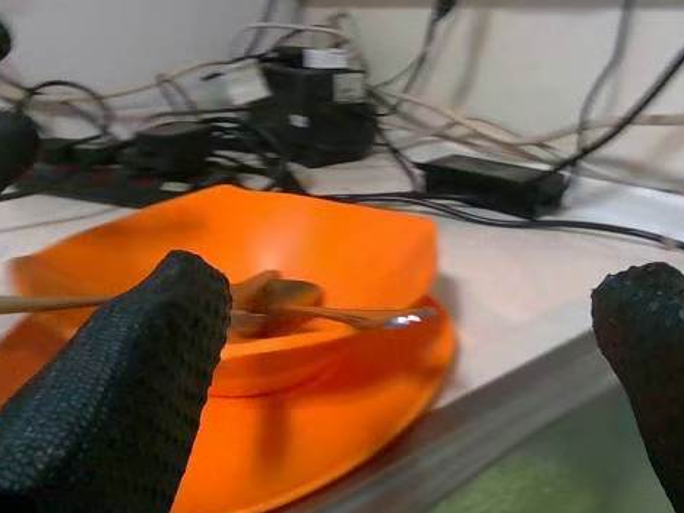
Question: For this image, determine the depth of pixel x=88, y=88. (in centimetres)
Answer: I'd estimate 72.0 centimetres.

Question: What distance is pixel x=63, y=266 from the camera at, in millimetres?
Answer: The depth is 309 millimetres.

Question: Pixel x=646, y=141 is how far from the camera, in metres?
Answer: Somewhere near 0.456 metres.

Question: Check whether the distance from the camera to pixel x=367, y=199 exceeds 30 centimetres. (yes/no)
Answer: yes

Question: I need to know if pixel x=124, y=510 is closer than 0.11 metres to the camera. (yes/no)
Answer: yes

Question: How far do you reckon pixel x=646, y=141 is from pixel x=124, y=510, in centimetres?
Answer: Looks like 49.0 centimetres.

